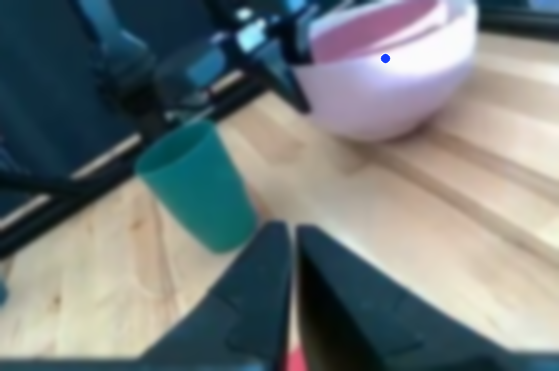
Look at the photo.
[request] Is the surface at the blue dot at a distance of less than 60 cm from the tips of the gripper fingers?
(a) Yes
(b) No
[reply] a
